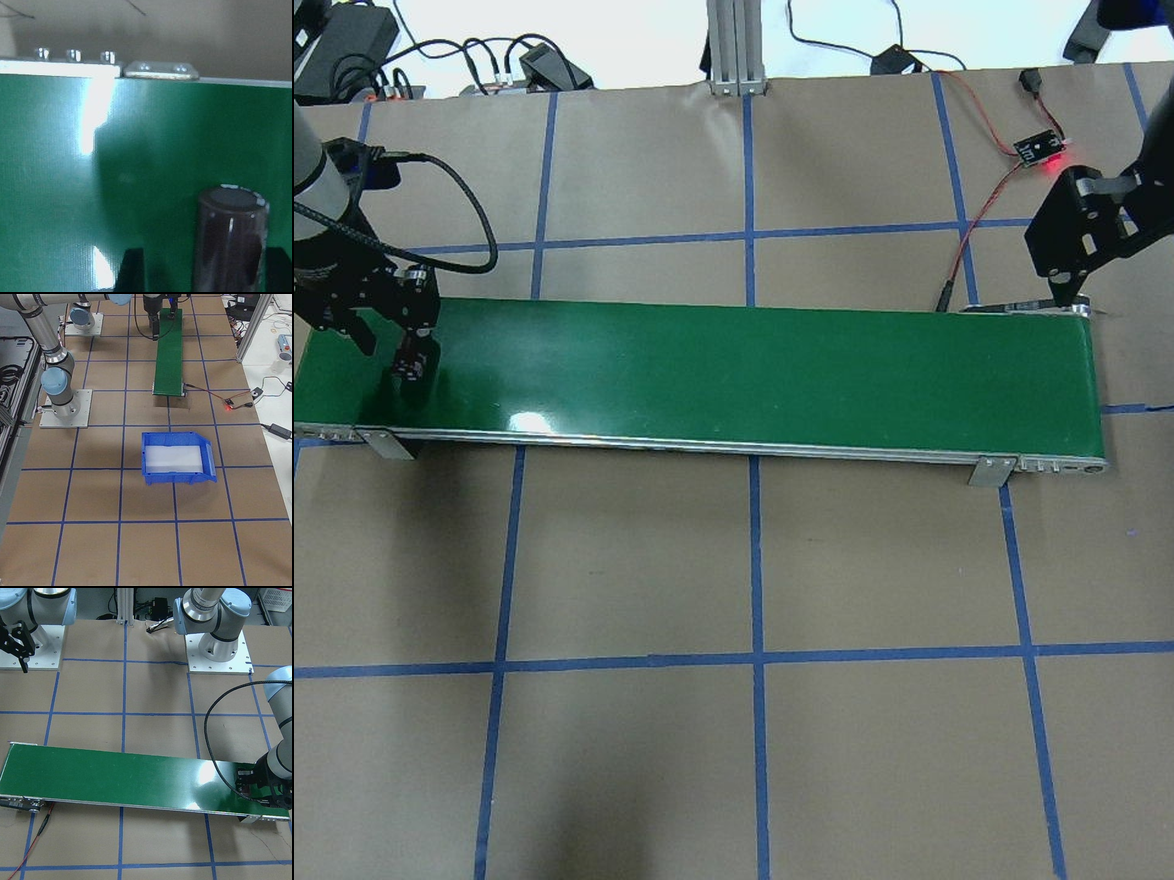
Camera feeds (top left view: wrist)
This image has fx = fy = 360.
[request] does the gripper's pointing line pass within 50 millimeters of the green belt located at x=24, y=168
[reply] Nope
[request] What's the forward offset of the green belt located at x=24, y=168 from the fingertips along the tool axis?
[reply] 0.007 meters.
